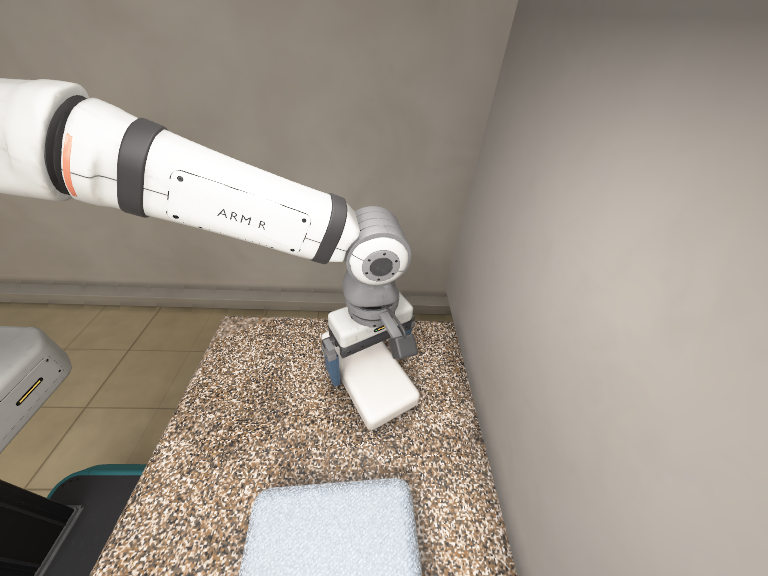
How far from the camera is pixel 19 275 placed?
5.854 feet

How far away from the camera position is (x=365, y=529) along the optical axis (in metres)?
0.310

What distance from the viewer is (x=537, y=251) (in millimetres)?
305

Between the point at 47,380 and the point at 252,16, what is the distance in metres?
1.228

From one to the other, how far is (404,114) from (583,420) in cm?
131.2

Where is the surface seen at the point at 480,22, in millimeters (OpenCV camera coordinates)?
(342, -941, 1061)

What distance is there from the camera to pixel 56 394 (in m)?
1.399

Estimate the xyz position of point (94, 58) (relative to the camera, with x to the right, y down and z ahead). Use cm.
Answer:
(-107.4, -85.1, 111.1)

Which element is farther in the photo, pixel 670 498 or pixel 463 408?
pixel 463 408

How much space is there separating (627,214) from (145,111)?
5.501 ft

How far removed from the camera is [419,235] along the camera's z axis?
164.3 centimetres

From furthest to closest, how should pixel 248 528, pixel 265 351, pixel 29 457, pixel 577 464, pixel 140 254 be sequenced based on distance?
1. pixel 140 254
2. pixel 29 457
3. pixel 265 351
4. pixel 248 528
5. pixel 577 464

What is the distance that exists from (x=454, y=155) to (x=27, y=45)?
1657 mm

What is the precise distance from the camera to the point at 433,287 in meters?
1.901

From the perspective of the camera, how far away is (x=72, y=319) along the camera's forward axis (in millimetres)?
1729

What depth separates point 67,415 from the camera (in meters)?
1.332

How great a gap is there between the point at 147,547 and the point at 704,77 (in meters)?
0.598

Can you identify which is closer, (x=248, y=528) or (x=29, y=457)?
(x=248, y=528)

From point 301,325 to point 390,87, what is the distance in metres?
1.079

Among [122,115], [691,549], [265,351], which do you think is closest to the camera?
[691,549]

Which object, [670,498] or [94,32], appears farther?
[94,32]

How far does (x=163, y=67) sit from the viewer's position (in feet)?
3.715

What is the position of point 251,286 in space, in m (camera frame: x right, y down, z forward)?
(-0.828, -0.009, 1.871)
